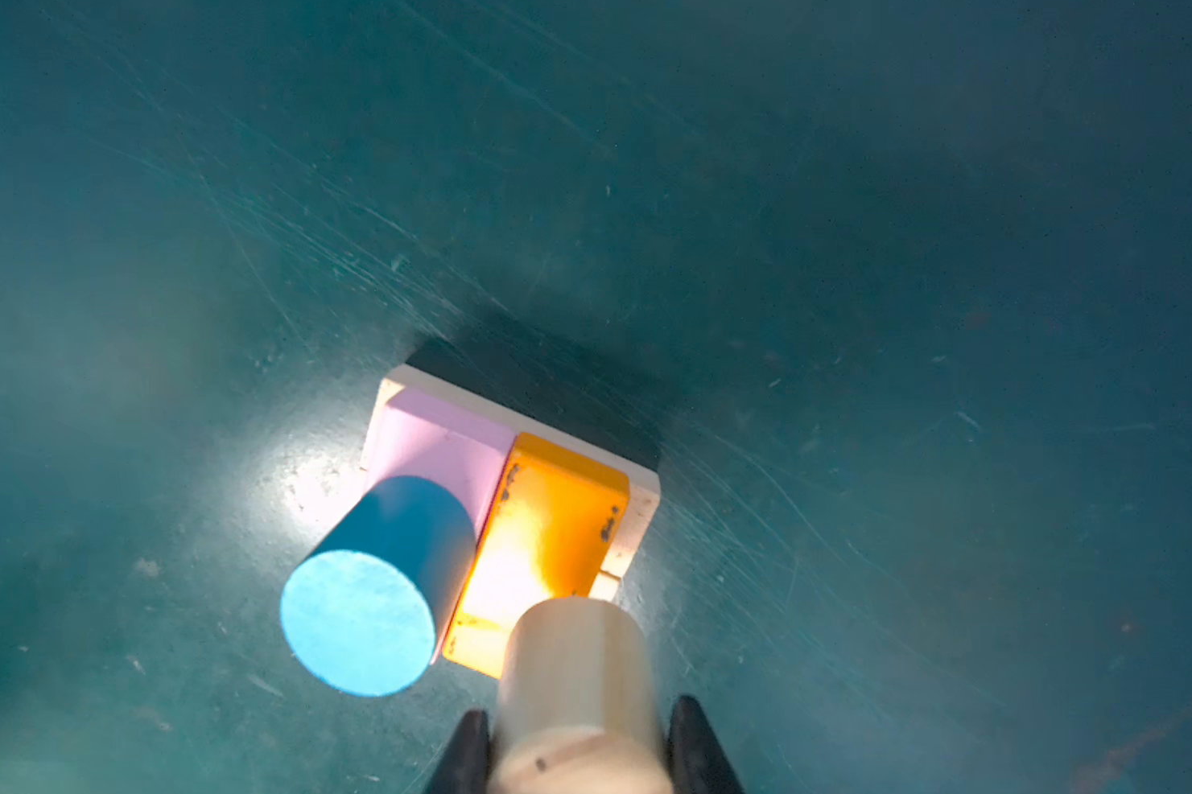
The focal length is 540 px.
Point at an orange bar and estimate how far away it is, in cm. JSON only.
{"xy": [562, 499], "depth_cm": 12.1}
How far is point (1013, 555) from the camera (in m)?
0.143
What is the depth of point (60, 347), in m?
0.153
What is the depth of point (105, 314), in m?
0.148
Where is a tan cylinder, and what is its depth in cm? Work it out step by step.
Location: (578, 754)
Endpoints: (494, 731), (661, 731)
Apparent span = 661 - 494 = 167 px
Actual span ≈ 2.6 cm
Distance = focal length · actual span / apparent span = 540 · 2.6 / 167 = 8.4 cm
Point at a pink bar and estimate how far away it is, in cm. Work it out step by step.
Location: (438, 442)
Endpoints: (373, 430), (497, 482)
Apparent span = √((497 - 373)² + (482 - 430)²) = 134 px
Actual span ≈ 2.9 cm
Distance = focal length · actual span / apparent span = 540 · 2.9 / 134 = 11.7 cm
